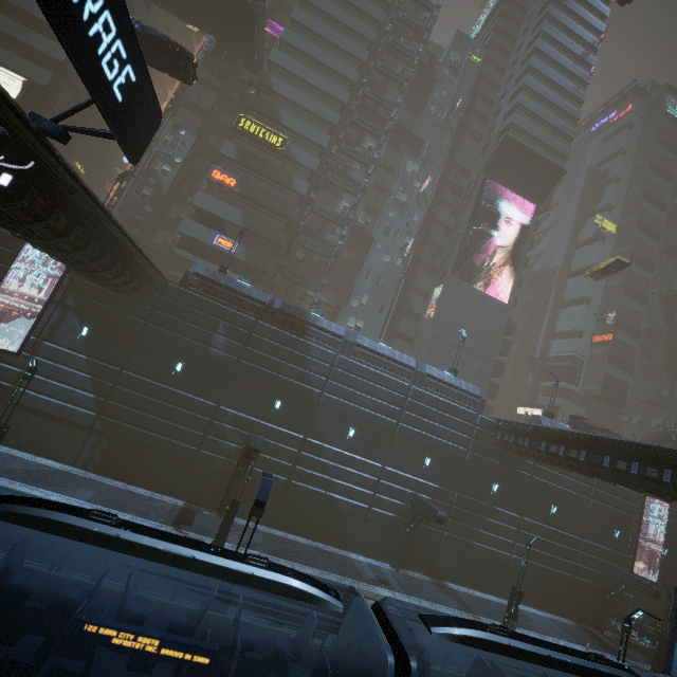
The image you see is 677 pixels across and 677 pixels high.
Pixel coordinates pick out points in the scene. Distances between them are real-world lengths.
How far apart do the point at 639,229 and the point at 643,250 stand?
11.7 feet

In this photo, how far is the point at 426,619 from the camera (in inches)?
275

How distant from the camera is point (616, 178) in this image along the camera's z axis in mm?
60250

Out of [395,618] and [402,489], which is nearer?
[395,618]

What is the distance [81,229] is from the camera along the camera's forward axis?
13453 millimetres

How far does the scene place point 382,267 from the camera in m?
39.1

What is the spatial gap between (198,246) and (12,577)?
97.9 ft

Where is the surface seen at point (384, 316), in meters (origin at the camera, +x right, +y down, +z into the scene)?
(5.24, -2.47, 38.53)

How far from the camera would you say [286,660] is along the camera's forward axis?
655 centimetres

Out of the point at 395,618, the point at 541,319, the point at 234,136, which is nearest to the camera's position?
the point at 395,618

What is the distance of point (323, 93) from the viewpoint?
36.7 meters

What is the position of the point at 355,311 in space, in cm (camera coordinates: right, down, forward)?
(195, -301, 3775)

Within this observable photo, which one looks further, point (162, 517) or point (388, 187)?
point (388, 187)

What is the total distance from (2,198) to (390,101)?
136 ft

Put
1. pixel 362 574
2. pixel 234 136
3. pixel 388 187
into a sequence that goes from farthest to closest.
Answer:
pixel 388 187 > pixel 234 136 > pixel 362 574

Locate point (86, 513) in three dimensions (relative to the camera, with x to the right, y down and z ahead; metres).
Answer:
(-4.24, 2.94, 5.68)

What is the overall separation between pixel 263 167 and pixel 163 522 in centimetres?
3125

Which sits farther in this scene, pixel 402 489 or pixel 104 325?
pixel 402 489

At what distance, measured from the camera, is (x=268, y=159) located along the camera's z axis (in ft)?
113

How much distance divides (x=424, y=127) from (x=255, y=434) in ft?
139

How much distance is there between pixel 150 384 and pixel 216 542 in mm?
9928

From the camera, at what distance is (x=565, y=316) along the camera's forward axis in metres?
57.6

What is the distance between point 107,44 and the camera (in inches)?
299
